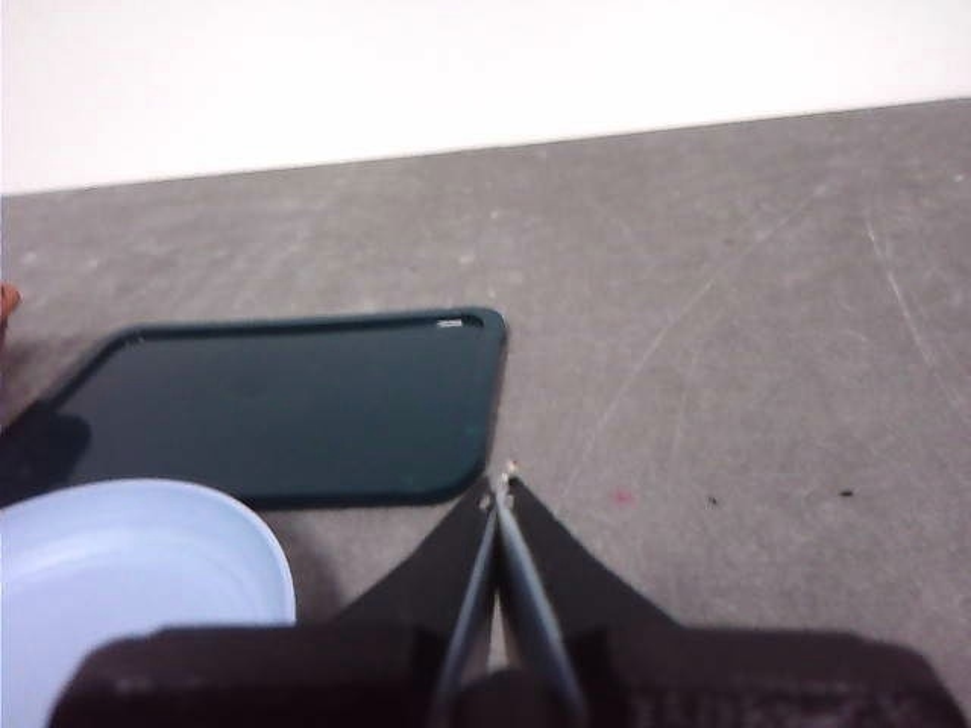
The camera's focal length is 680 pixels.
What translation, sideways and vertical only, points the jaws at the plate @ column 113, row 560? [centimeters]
16.5 cm to the left / 11.4 cm down

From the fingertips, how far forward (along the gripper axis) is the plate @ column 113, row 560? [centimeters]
around 14.0 cm

